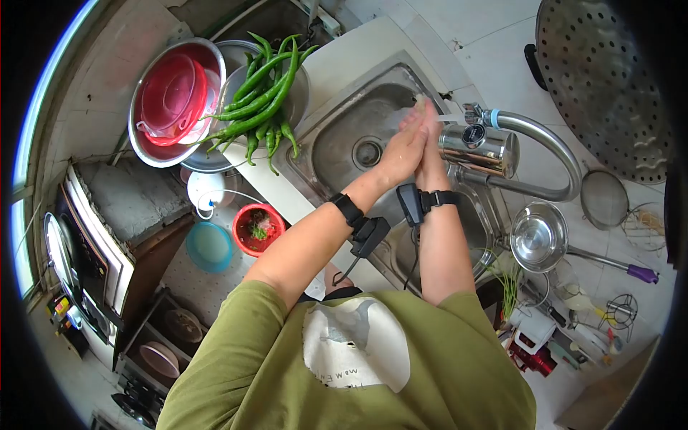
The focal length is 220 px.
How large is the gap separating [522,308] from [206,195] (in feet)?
5.224

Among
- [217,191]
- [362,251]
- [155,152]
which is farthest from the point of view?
[217,191]

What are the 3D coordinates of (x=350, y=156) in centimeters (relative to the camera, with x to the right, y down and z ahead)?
(0.6, -17.0, 62.7)

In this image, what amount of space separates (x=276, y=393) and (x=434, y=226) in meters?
0.321

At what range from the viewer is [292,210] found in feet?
1.557

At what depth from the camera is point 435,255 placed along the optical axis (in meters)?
0.338

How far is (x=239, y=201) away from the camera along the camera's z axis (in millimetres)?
1190

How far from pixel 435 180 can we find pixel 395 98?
299 mm

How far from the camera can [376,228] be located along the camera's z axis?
334 mm

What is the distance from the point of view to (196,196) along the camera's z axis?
2.715 feet

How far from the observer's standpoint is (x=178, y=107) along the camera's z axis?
0.512 meters

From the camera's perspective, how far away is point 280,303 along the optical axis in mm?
250

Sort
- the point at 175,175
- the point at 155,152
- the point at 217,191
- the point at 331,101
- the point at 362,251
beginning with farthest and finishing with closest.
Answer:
1. the point at 175,175
2. the point at 217,191
3. the point at 155,152
4. the point at 331,101
5. the point at 362,251

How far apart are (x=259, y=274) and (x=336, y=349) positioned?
134mm

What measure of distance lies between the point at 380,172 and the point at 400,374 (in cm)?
28.1

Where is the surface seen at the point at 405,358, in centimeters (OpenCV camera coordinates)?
(6.7, 16.8, 21.3)

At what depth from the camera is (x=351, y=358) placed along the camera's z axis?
198mm

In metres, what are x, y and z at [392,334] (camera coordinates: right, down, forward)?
(0.058, 0.156, 0.253)

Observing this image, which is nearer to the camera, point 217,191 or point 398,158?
point 398,158

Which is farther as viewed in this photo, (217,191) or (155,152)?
(217,191)

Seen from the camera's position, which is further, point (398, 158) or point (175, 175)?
point (175, 175)

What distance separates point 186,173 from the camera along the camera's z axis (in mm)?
1043

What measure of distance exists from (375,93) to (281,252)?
0.495 metres
